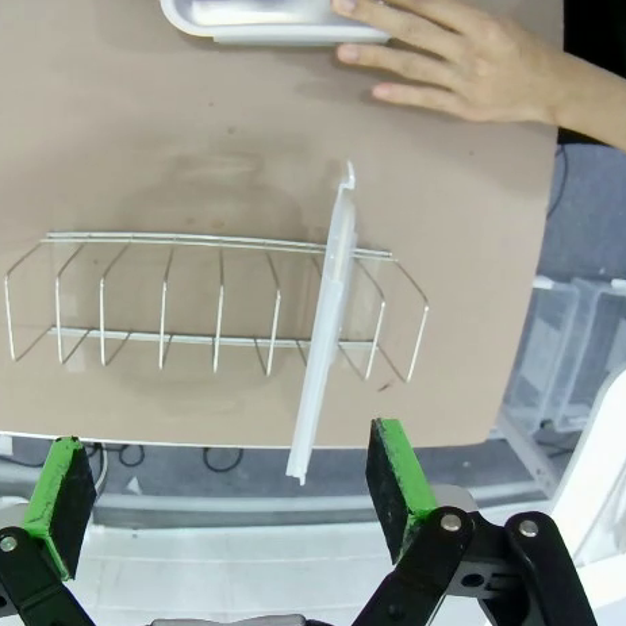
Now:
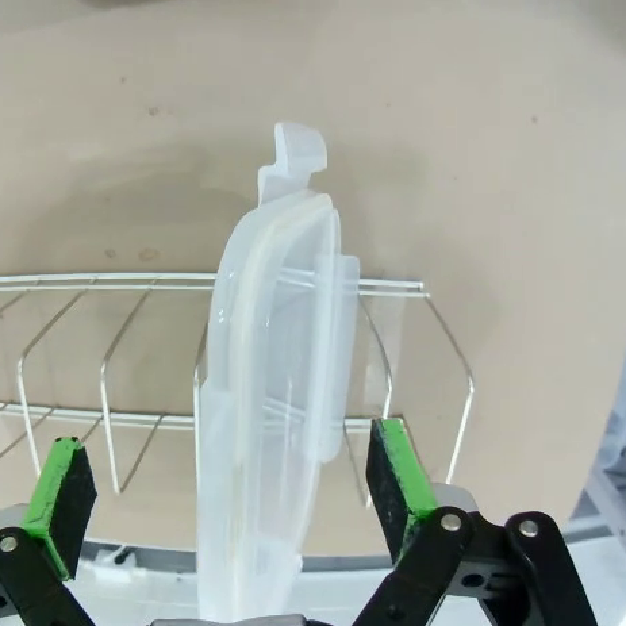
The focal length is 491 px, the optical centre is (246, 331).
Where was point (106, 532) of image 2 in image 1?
[155, 432]
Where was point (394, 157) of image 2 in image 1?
[380, 173]
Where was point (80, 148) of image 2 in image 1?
[174, 146]
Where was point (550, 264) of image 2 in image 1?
[473, 244]
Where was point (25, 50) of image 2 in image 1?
[134, 69]
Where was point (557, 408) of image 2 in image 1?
[477, 340]
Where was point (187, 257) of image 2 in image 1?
[244, 227]
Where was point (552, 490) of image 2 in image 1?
[475, 400]
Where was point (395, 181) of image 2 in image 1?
[379, 188]
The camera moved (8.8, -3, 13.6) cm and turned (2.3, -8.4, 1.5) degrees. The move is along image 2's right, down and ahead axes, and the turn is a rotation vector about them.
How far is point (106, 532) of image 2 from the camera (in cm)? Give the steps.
Same point in image 1: (155, 432)
Lens distortion: too large to triangulate
Depth: about 33.8 cm
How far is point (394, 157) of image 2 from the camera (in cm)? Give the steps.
Same point in image 1: (380, 173)
Lens distortion: too large to triangulate
Depth: about 23.7 cm
